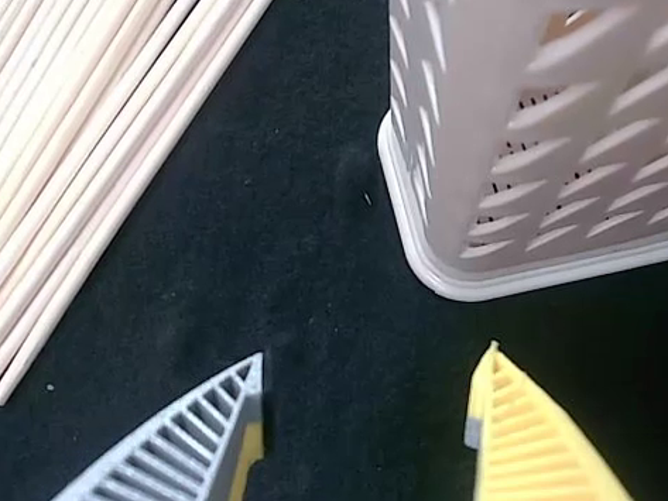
**between the surface at column 168, row 61 and the surface at column 418, row 333 which is further from camera**
surface at column 168, row 61

**between the wooden chopsticks at column 62, row 148 and the surface at column 445, row 360 which is further from camera**
wooden chopsticks at column 62, row 148

**between the surface at column 92, row 54 and the surface at column 469, row 308 which is further from camera**
surface at column 92, row 54

**between the surface at column 55, row 188 and the surface at column 554, row 110 which is further from camera**
surface at column 55, row 188

**Find the real distance, not the image one, between the surface at column 445, row 360 and the surface at column 92, row 54. Measure in centimetres. Just the number.**
16.3

**Work out how far the surface at column 168, row 61 is from the surface at column 554, row 110. Measure in centimetres. Just the number.**
15.7

